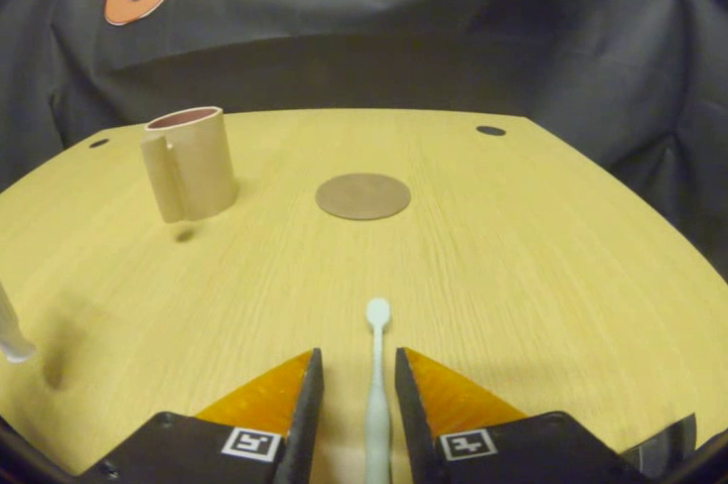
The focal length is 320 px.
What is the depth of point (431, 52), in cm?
51.9
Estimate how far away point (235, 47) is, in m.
0.541
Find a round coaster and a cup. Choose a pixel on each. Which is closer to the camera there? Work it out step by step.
Round coaster: pixel (360, 196), depth ≈ 27.9 cm
Cup: pixel (184, 137), depth ≈ 20.5 cm
Compare the depths: 20.5 < 27.9
Closer: cup
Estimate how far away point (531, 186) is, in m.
0.302
